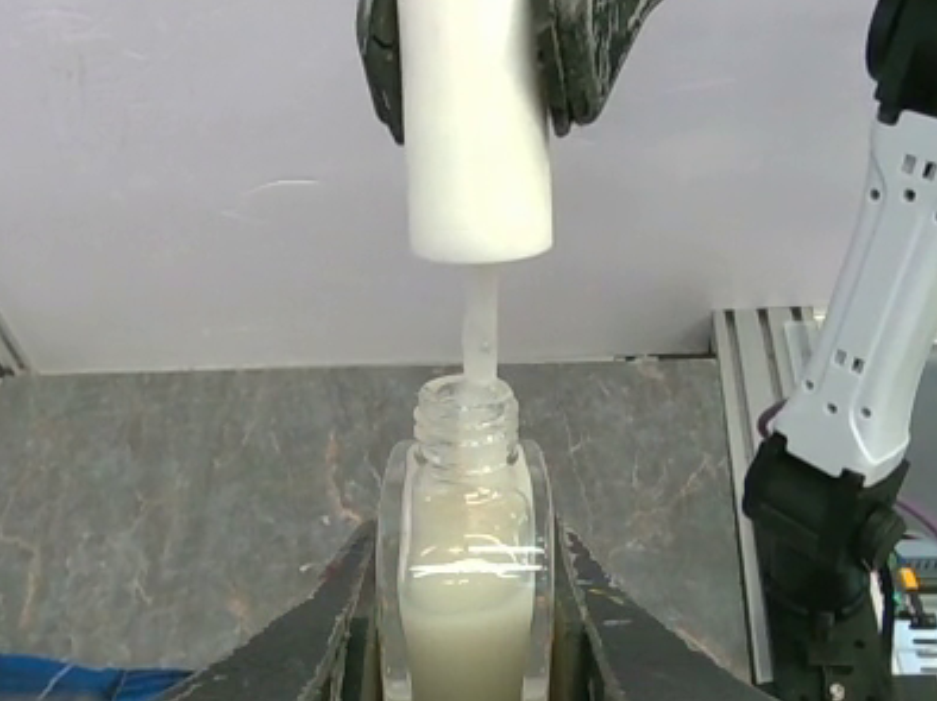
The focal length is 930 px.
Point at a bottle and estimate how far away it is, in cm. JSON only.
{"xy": [464, 516], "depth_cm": 10.8}
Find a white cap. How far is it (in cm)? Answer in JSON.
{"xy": [476, 117], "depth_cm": 9.6}
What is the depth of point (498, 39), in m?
0.094
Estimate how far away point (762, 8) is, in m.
0.672
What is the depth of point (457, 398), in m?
0.111
